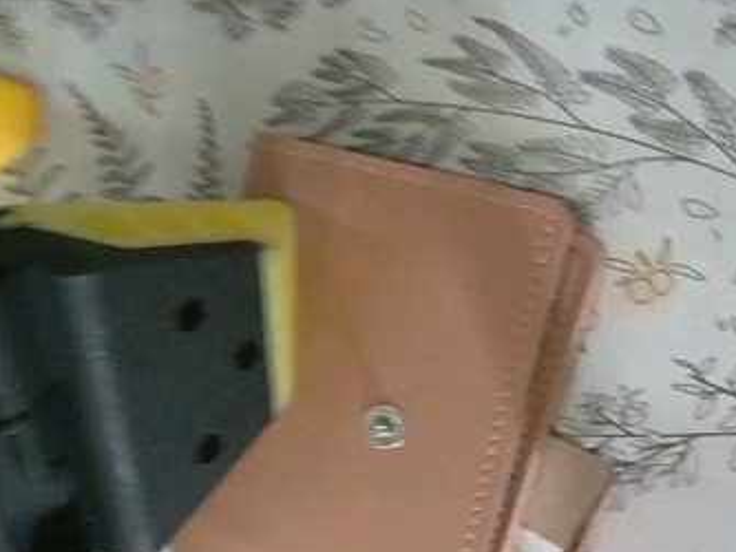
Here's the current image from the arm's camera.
1. Let me check the distance from pixel (x=14, y=387) to pixel (x=558, y=531). Report lengths in inches. Digits only.
4.2
2. Please tell me whether pixel (x=558, y=531) or pixel (x=120, y=177) is farther from the camera.
pixel (x=120, y=177)
3. Which one is closer to the lens, pixel (x=622, y=206) or pixel (x=14, y=387), in this image?
pixel (x=14, y=387)
4. For this image, determine the depth of pixel (x=593, y=107). Report lengths in inches. Digits only.
6.5
